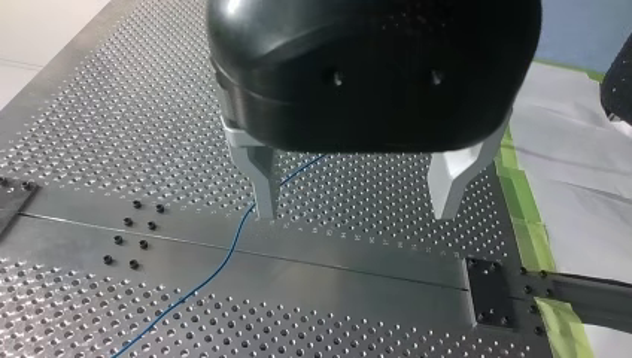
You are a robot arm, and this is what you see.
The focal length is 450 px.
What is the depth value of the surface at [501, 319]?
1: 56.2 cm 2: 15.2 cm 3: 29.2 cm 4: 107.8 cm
1

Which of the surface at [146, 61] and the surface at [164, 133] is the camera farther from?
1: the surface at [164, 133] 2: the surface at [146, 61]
2

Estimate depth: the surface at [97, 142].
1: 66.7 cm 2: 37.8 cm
1

